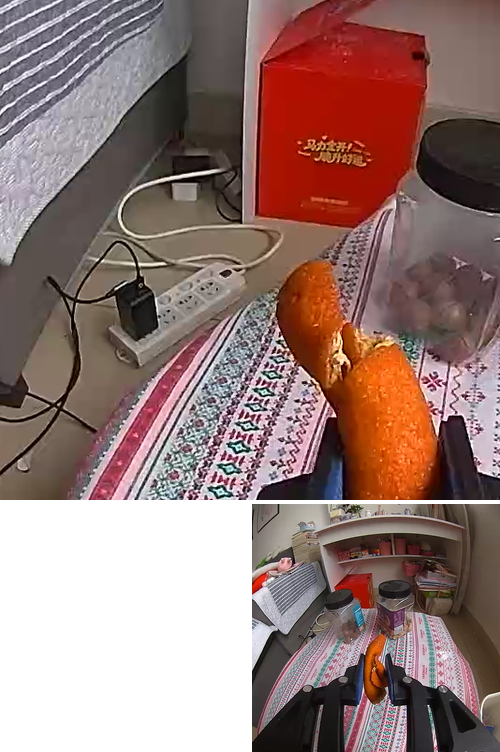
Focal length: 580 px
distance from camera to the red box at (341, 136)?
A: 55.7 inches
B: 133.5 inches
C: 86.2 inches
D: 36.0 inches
D
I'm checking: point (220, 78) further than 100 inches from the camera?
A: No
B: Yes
A
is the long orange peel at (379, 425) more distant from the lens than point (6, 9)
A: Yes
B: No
B
